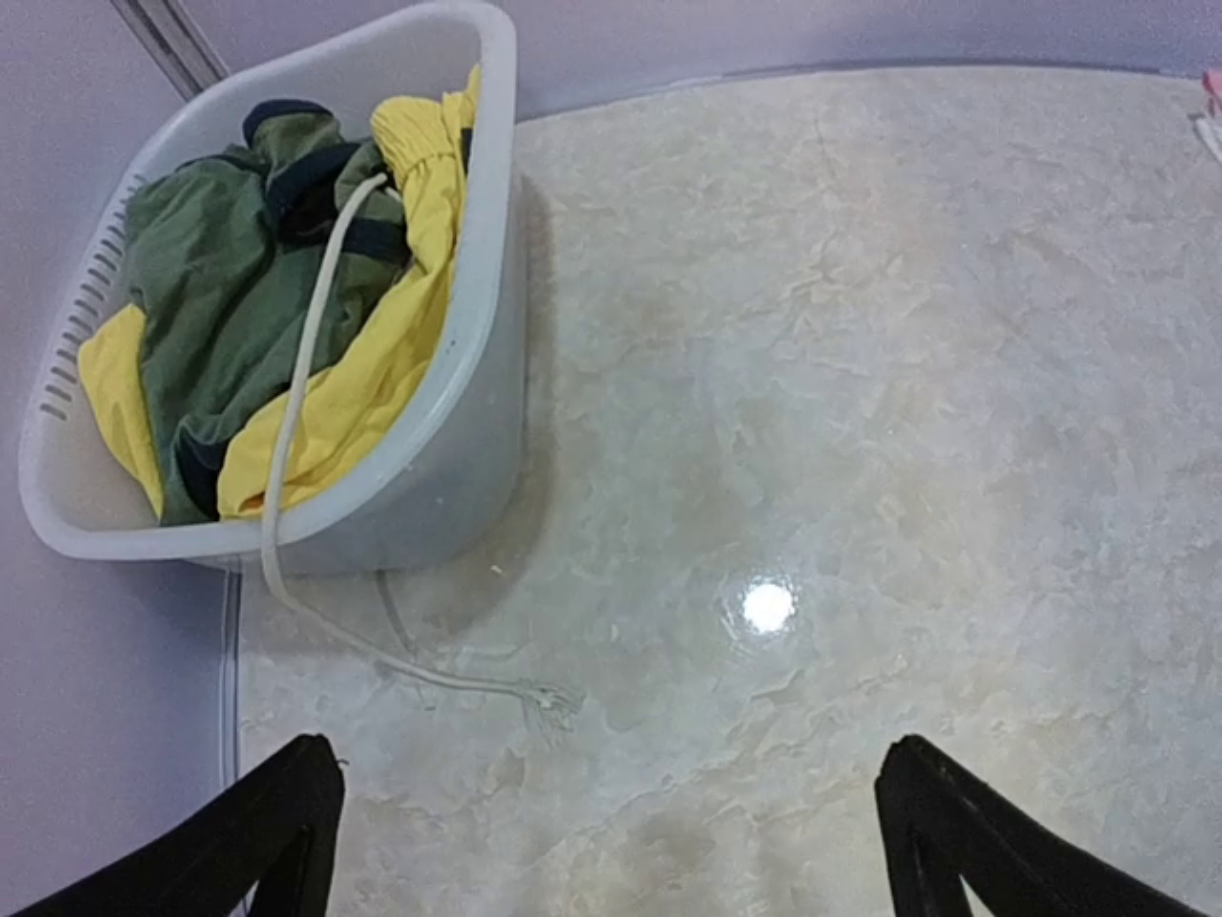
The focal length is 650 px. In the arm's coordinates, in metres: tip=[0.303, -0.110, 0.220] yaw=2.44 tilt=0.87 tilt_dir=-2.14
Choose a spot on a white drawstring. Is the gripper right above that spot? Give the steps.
White drawstring: pixel (548, 705)
Where the gripper would land: (680, 745)
Offset right in the image ≈ -0.064 m
Offset up in the image ≈ 0.020 m
Image right, in the arm's axes = (cos(yaw), sin(yaw)) = (cos(2.44), sin(2.44)) = (-0.764, 0.645)
Image up, in the arm's axes = (-sin(yaw), cos(yaw)) = (-0.645, -0.764)
Move = offset right · image right + offset up · image up = -0.064 · (-0.764, 0.645) + 0.020 · (-0.645, -0.764) = (0.036, -0.057) m
Goal = tip + move = (0.303, -0.110) + (0.036, -0.057) = (0.339, -0.167) m
Length of the move = √(0.036² + (-0.057)²) = 0.067 m
Lined up (within 0.02 m)? 0.067 ≥ 0.02, so no
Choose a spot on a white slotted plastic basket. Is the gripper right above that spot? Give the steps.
White slotted plastic basket: pixel (430, 516)
Where the gripper would land: (680, 745)
Offset right in the image ≈ -0.102 m
Offset up in the image ≈ 0.098 m
Image right, in the arm's axes = (cos(yaw), sin(yaw)) = (cos(2.44), sin(2.44)) = (-0.764, 0.645)
Image up, in the arm's axes = (-sin(yaw), cos(yaw)) = (-0.645, -0.764)
Move = offset right · image right + offset up · image up = -0.102 · (-0.764, 0.645) + 0.098 · (-0.645, -0.764) = (0.015, -0.141) m
Goal = tip + move = (0.303, -0.110) + (0.015, -0.141) = (0.318, -0.251) m
Length of the move = √(0.015² + (-0.141)²) = 0.142 m
Lined up (within 0.02 m)? 0.142 ≥ 0.02, so no
